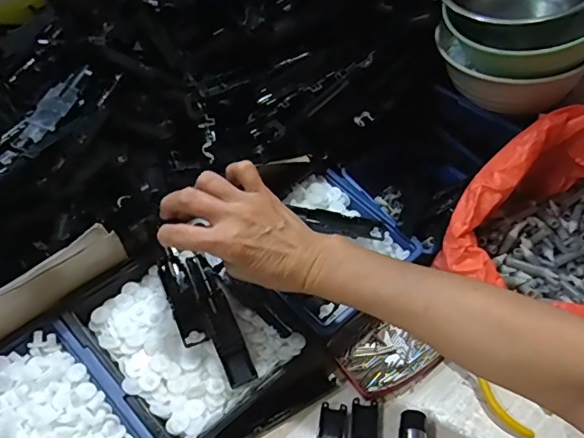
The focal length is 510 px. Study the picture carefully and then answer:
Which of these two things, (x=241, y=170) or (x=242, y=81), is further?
(x=242, y=81)

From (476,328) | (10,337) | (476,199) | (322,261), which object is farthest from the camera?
(476,199)

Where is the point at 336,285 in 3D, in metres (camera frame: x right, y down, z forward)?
(0.034, 0.049, 0.373)

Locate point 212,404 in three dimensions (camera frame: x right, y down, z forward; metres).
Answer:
(-0.061, 0.146, 0.408)

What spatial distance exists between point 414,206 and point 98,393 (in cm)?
35.9

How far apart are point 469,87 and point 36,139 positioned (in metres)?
0.419

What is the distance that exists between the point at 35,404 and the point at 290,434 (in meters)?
0.196

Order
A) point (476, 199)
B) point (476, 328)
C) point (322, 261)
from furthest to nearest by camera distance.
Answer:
1. point (476, 199)
2. point (322, 261)
3. point (476, 328)

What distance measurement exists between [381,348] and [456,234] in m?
0.130

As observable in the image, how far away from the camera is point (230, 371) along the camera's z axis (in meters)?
0.411

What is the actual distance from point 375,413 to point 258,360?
11.4cm

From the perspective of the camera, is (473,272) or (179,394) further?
(473,272)

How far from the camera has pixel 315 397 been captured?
0.449 m

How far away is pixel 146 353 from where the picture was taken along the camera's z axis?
16.67 inches

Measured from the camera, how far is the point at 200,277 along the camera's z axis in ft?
1.461

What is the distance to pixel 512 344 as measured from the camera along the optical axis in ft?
1.003

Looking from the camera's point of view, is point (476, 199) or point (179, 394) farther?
point (476, 199)

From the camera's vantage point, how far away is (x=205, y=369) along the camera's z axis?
1.392 feet

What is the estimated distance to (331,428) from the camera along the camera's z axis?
433 millimetres

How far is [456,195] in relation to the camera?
0.551 meters

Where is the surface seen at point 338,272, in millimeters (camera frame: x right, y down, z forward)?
(35, 39, 372)

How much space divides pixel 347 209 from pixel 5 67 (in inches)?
13.88

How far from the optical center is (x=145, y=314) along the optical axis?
43.9 cm
